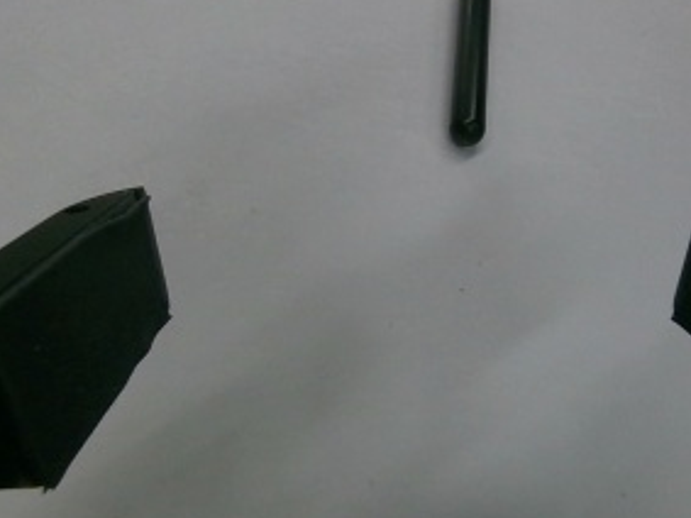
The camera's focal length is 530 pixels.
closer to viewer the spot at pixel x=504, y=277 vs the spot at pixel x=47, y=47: The spot at pixel x=504, y=277
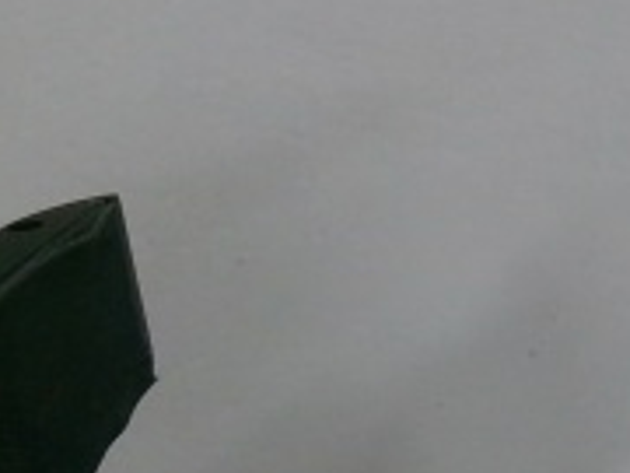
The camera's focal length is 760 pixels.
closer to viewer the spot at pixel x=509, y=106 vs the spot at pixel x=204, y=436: The spot at pixel x=204, y=436
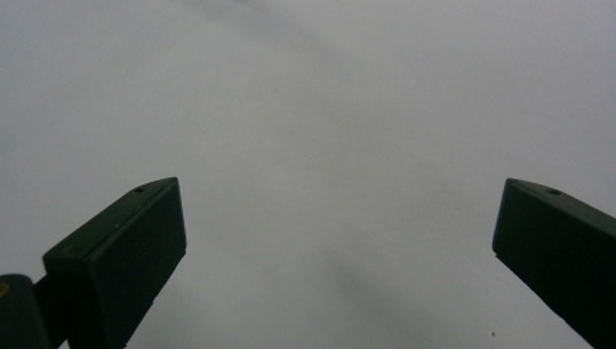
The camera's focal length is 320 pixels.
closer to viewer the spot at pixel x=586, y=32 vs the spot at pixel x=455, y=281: The spot at pixel x=455, y=281
